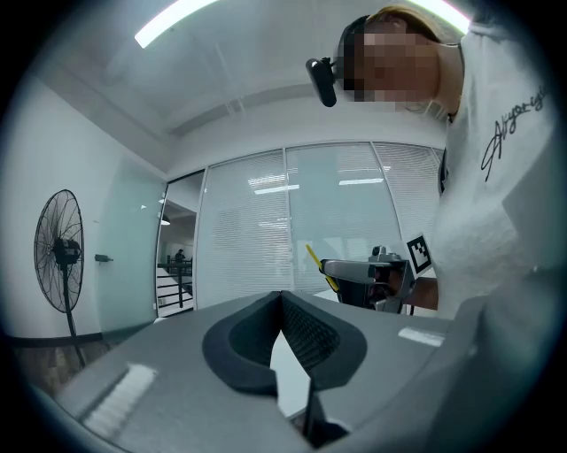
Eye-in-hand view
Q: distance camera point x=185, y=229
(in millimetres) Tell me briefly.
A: The estimated depth of point x=185, y=229 from the camera is 1591 mm.
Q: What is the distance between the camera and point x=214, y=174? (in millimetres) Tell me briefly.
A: Point x=214, y=174 has a depth from the camera of 1616 mm.
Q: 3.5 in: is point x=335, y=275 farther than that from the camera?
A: Yes.
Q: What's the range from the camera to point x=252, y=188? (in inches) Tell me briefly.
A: Point x=252, y=188 lies at roughly 57.2 in from the camera.
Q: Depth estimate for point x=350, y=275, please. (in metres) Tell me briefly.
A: Along the camera's viewing axis, point x=350, y=275 is 0.168 m out.
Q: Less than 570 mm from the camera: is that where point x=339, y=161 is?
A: No.
